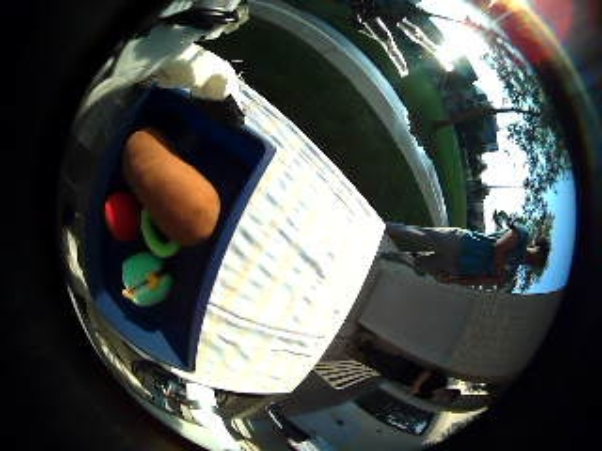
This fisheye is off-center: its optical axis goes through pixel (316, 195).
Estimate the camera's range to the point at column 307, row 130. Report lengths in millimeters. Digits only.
1356
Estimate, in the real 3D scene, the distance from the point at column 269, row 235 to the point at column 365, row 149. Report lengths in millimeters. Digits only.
1765
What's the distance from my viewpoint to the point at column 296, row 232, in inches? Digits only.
11.5
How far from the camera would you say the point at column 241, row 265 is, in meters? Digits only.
0.231
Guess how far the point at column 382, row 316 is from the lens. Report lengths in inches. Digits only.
50.8
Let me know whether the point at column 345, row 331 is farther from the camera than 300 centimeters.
no
